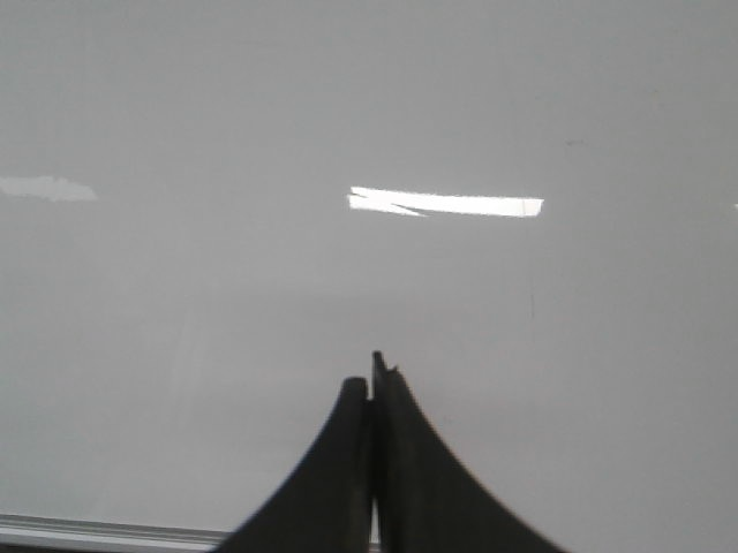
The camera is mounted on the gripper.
From where this photo was taken, how far away is the spot at pixel (405, 525)?
Answer:
66 millimetres
The spot at pixel (88, 160) and the spot at pixel (688, 101): distance?
Answer:
357 millimetres
Say the depth of the spot at pixel (88, 160).
Answer:
352 millimetres
Taking 600 millimetres as the threshold, is the spot at pixel (373, 141) beyond it from the camera? Yes or no?
Answer:
no
What is the depth value of the spot at pixel (688, 101)?
Answer:
326 millimetres
